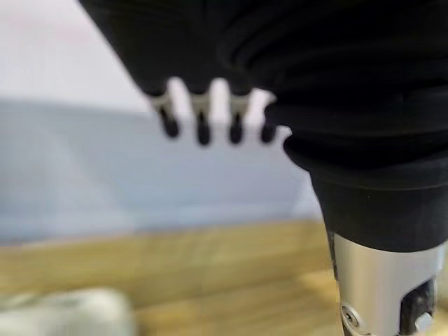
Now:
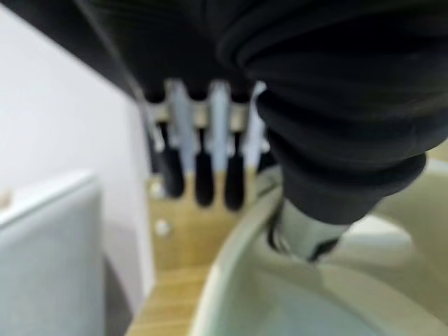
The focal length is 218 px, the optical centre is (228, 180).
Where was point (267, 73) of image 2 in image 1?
on the gripper
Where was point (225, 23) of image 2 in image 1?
on the gripper
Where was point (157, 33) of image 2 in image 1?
on the gripper
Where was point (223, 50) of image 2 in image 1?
on the gripper
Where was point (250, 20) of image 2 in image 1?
on the gripper
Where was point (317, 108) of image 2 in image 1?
on the gripper
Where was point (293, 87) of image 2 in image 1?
on the gripper
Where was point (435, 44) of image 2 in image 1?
on the gripper
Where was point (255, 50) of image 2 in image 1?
on the gripper
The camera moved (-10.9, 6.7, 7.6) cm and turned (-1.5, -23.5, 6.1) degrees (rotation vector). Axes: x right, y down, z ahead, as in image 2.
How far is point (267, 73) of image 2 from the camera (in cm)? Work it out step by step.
In image 1: it moves with the camera, so can't triangulate
Estimated depth ≈ 7.1 cm
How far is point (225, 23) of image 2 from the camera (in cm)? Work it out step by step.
In image 1: it moves with the camera, so can't triangulate
Estimated depth ≈ 6.3 cm
